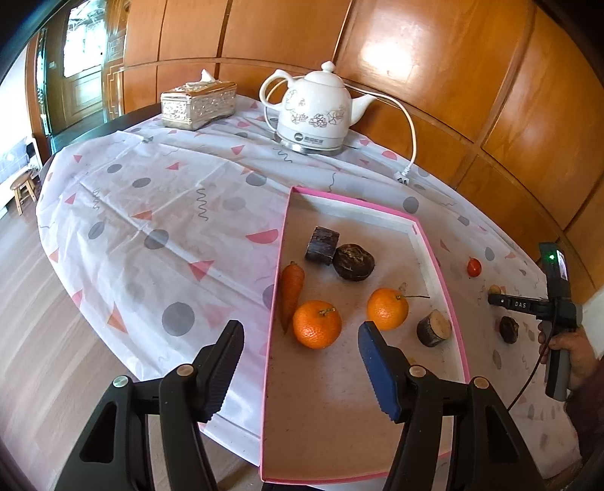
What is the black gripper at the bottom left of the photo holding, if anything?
It is not holding anything.
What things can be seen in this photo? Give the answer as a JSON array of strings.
["kettle", "tissue box", "tray", "oranges", "carrot", "dark cut pieces", "small red round item", "patterned tablecloth", "black grippers", "hand holding a black device", "wood-panelled wall", "door"]
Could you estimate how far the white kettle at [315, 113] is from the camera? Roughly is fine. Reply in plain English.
I'd say 37 cm.
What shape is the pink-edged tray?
Rectangular with low sides
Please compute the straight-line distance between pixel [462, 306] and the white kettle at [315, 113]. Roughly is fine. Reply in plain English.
Roughly 40 cm in a straight line.
